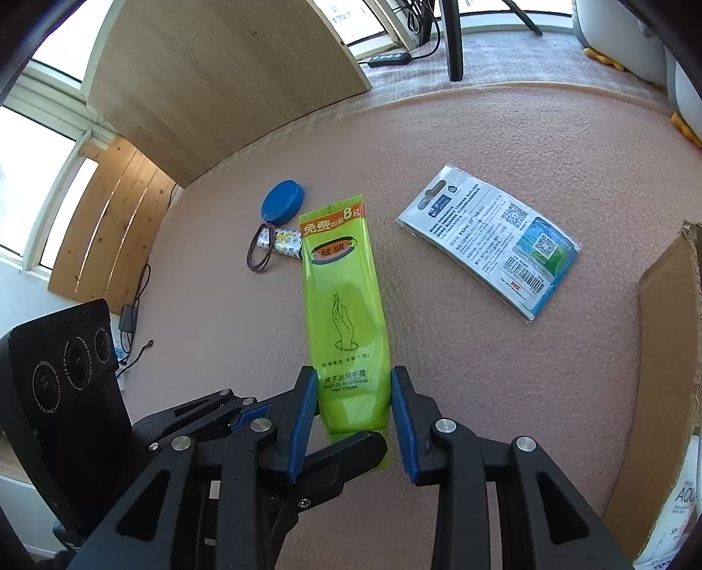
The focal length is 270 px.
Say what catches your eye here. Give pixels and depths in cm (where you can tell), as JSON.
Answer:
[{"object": "green hand cream tube", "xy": [347, 298], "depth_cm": 13.6}, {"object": "open cardboard box", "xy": [667, 351]}, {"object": "printed packet", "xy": [487, 246], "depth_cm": 13.8}]

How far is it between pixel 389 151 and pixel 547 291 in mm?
171

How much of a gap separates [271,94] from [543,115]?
0.339 metres

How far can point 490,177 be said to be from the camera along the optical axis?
0.502ft

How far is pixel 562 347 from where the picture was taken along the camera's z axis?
10.9cm

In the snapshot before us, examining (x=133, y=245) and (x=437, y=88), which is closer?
(x=437, y=88)

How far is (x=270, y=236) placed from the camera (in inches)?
9.41

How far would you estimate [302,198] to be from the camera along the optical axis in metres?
0.246

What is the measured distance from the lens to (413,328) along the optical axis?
0.158m

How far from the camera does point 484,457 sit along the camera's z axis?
0.212 ft

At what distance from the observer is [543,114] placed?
0.136m

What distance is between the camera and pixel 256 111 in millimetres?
319

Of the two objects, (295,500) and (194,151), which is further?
(194,151)

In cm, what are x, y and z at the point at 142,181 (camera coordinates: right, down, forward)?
(-57.6, -33.8, 51.8)

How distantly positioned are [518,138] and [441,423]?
0.200m

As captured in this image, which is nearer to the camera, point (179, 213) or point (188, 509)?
point (188, 509)

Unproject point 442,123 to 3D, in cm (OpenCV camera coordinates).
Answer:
(7.8, -15.6, 18.6)

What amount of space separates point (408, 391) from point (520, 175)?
15.6cm
